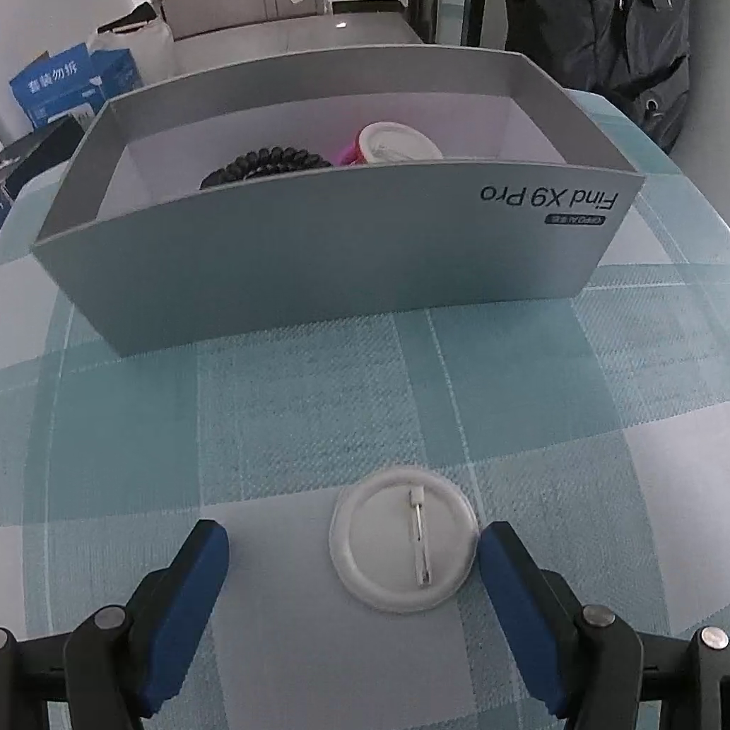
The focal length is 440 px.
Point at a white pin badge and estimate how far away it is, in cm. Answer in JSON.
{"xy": [403, 539], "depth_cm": 12.0}
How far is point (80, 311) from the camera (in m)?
0.118
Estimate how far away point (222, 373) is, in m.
0.143
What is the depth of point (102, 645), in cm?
6.3
